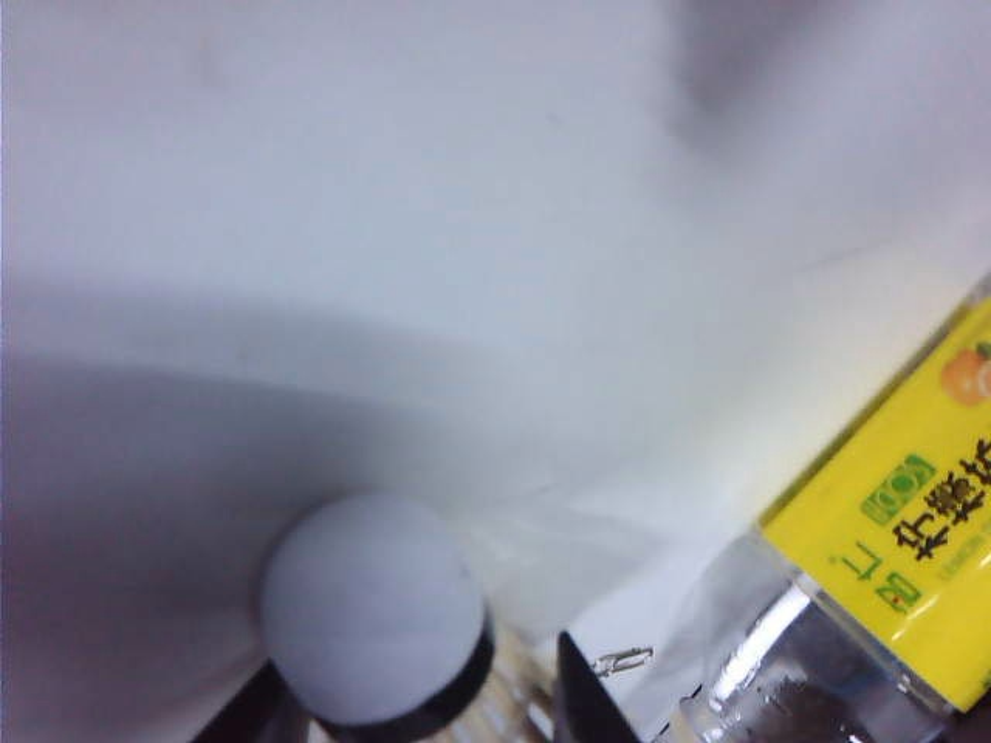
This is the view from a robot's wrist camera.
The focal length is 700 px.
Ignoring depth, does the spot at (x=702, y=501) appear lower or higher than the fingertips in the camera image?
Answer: higher
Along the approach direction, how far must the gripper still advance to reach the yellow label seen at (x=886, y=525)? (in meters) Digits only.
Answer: 0.062
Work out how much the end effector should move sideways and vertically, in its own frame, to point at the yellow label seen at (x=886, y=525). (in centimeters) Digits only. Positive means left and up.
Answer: (-9.7, -3.6)
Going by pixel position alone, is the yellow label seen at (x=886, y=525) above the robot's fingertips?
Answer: yes
